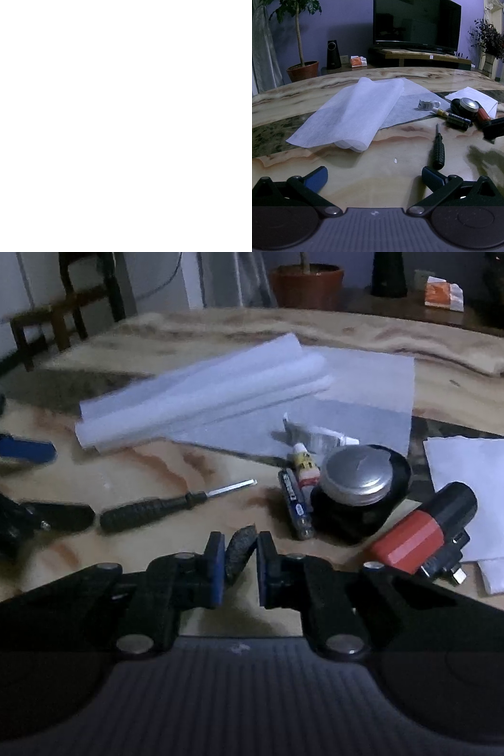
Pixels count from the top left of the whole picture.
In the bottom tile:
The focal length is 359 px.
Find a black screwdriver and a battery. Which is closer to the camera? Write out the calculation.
Black screwdriver: pixel (164, 509), depth ≈ 22.2 cm
Battery: pixel (295, 507), depth ≈ 19.2 cm
Depths: 19.2 < 22.2
Closer to the camera: battery
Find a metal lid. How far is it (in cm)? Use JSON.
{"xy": [360, 488], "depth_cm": 16.9}
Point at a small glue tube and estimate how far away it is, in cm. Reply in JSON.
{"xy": [306, 461], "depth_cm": 23.3}
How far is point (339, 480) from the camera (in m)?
0.175
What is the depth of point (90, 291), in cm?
125.0
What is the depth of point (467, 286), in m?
1.026
